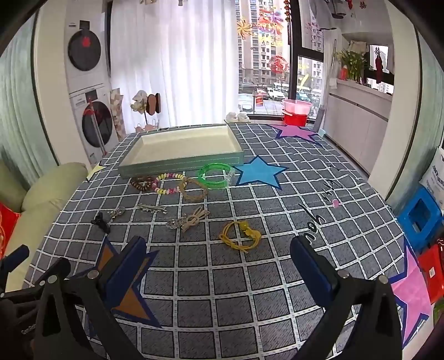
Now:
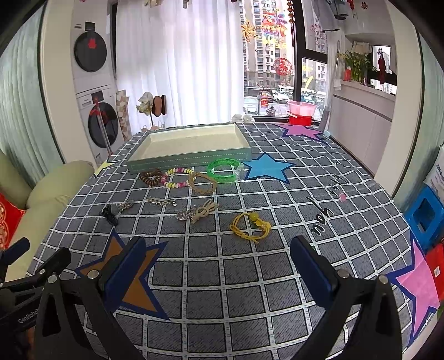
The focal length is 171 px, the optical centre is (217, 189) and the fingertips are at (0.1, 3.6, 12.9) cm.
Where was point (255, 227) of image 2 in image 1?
[245, 236]
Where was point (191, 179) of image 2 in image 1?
[182, 185]
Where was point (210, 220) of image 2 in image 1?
[200, 228]
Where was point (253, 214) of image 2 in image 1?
[243, 222]
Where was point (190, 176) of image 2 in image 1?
[181, 182]
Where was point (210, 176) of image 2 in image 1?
[201, 182]
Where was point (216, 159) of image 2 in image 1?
[207, 163]
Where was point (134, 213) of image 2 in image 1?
[126, 220]
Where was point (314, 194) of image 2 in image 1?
[306, 200]
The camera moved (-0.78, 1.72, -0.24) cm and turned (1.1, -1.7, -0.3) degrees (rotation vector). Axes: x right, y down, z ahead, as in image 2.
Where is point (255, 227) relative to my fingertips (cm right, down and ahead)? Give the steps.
In image 1: (245, 236)
Lens distortion: small
Corrected for the turn = (245, 236) rotated by (-1.1, 1.7, 0.3) degrees = (250, 240)
Parallax in y = 240 - 227 = 13 px
Pixels from centre = 240 - 189 = 51 px
Depth = (focal length · move down - pixels from centre · move ahead) / parallax = (171 · 1.72 - 51 · (-0.24)) / 13 = (294.12 - (-12.24)) / 13 = 306.36 / 13 = 23.6 cm
Right of the camera ≈ 5.4 cm
Down from the camera ≈ 5.4 cm
From the fingertips = (right, down, depth) - fingertips = (5.4, 5.4, 23.6) - (0.1, 3.6, 12.9) = (5.3, 1.8, 10.7) cm
Between the fingers? no
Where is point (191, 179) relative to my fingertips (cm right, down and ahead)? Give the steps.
In image 1: (182, 185)
Lens distortion: small
Corrected for the turn = (182, 185) rotated by (-1.1, 1.7, 0.3) degrees = (187, 188)
Parallax in y = 188 - 179 = 9 px, too small to triangulate
Depth by eye ≈ 32.3 cm
Right of the camera = (x - centre x) · depth / focal length = (191 - 217) · 32.3 / 171 = -4.9 cm
Down from the camera = (y - centre y) · depth / focal length = (179 - 189) · 32.3 / 171 = -1.9 cm
From the fingertips = (right, down, depth) - fingertips = (-4.9, -1.9, 32.3) - (0.1, 3.6, 12.9) = (-5.0, -5.5, 19.4) cm
Between the fingers? no
